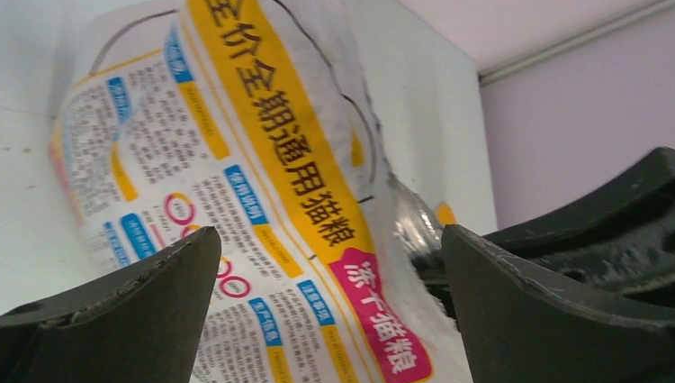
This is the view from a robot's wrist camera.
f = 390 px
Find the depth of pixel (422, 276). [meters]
0.172
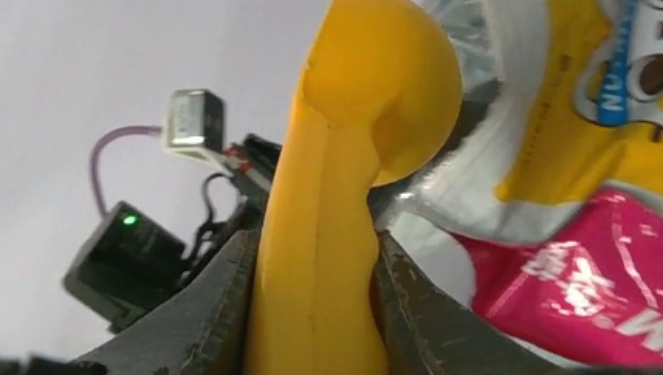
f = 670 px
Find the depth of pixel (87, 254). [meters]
0.401
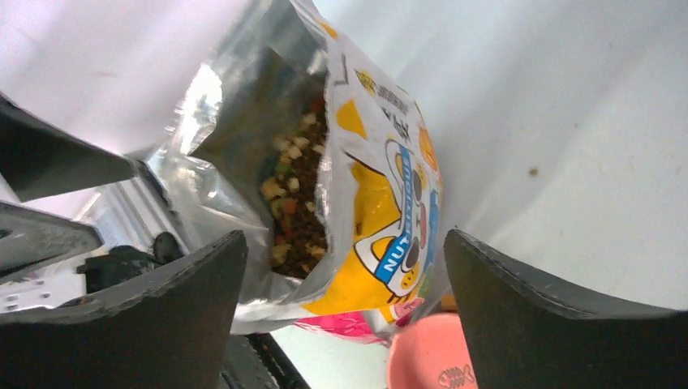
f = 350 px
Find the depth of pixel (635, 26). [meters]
0.412
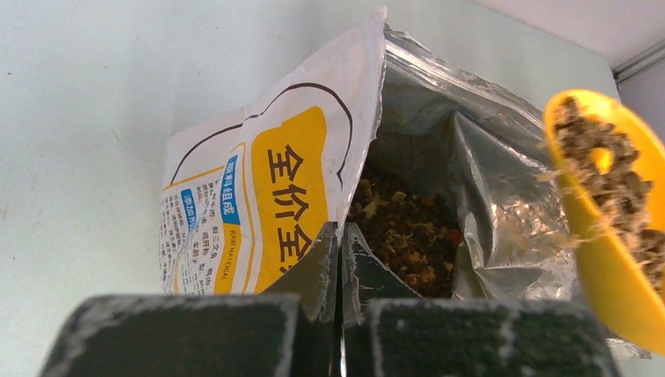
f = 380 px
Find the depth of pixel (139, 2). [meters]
0.418
